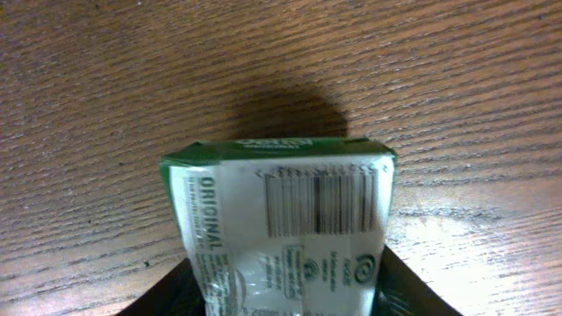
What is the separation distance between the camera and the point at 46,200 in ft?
0.34

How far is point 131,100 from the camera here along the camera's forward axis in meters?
0.10

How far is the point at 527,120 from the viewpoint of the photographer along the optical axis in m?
0.09

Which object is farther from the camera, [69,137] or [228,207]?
[69,137]

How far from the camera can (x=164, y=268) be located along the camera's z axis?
0.10 metres

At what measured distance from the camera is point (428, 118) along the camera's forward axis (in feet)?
0.30

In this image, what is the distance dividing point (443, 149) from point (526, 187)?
31 mm

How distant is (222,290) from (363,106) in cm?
6.8

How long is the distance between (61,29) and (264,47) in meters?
0.07

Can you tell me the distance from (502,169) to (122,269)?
138 mm

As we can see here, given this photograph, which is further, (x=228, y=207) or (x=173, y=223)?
(x=173, y=223)

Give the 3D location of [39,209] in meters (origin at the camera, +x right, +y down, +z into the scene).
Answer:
(-0.087, 0.019, 0.103)

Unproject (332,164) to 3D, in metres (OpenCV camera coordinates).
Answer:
(0.011, 0.002, 0.059)

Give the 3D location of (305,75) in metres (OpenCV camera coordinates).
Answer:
(0.009, -0.026, 0.091)

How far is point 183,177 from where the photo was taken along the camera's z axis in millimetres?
60

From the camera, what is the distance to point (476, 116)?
0.09 m

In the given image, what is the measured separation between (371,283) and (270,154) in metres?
0.04

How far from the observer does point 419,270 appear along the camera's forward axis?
100 millimetres

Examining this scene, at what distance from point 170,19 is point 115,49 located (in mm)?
21

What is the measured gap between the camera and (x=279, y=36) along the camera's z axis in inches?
3.49
